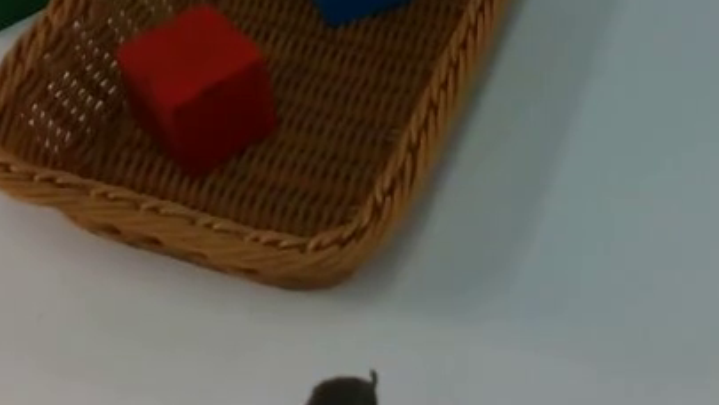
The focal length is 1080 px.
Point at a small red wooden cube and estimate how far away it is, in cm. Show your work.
Pixel: (196, 75)
Edge pixels: (163, 25), (237, 152)
Size in pixels = √((237 - 163)² + (152 - 25)²) = 147 px
True size ≈ 6.6 cm
Distance from the camera = focal length × true size / size in pixels = 1080 × 6.6 / 147 = 48.5 cm
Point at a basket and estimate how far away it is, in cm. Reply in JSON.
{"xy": [297, 208], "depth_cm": 48.4}
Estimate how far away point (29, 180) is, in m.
0.433
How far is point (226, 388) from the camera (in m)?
0.439
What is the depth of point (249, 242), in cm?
41.0
